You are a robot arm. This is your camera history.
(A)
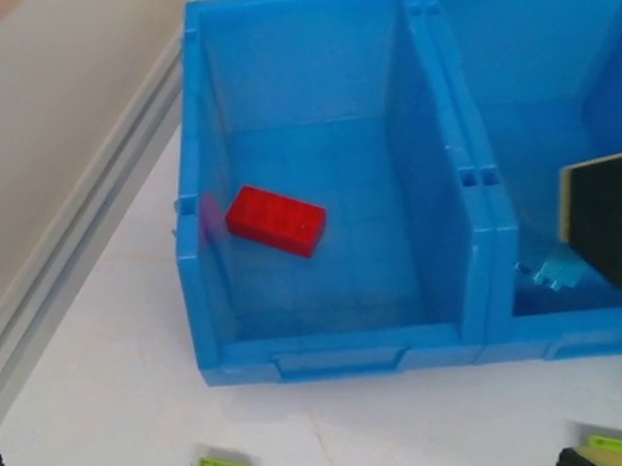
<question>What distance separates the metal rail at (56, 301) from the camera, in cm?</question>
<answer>37.9 centimetres</answer>
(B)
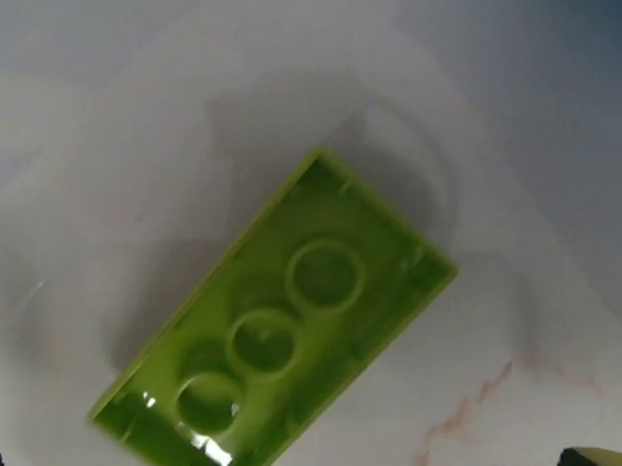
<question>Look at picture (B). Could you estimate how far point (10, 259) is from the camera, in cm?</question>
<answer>10.1 centimetres</answer>
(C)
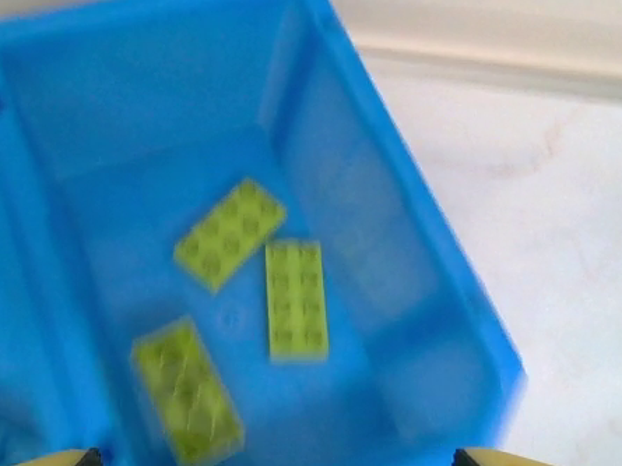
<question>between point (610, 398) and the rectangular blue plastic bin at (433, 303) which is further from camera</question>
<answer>Point (610, 398)</answer>
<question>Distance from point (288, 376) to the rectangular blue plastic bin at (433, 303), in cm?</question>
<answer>9.5 centimetres</answer>
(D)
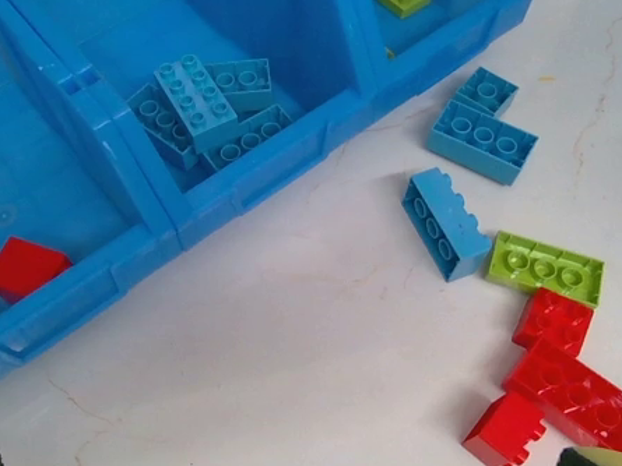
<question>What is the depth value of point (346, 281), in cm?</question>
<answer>34.3 centimetres</answer>
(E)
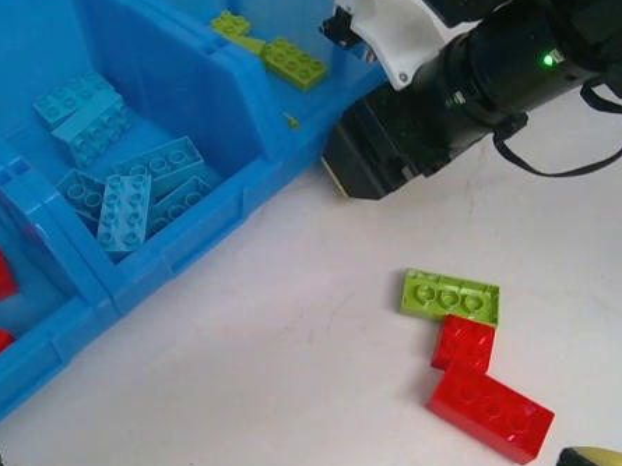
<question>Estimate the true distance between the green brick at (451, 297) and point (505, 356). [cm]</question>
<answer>5.1 centimetres</answer>
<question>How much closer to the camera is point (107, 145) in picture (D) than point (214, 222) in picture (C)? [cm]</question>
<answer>4.7 centimetres</answer>
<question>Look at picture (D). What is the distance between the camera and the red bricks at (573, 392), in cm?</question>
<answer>29.4 centimetres</answer>
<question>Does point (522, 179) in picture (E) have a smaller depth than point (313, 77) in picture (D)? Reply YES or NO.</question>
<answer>NO</answer>
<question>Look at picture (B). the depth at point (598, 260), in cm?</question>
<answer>10.6 centimetres</answer>
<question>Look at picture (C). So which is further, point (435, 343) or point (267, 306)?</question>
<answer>Point (267, 306)</answer>
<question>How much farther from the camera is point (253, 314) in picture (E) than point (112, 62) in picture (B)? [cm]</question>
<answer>27.6 centimetres</answer>
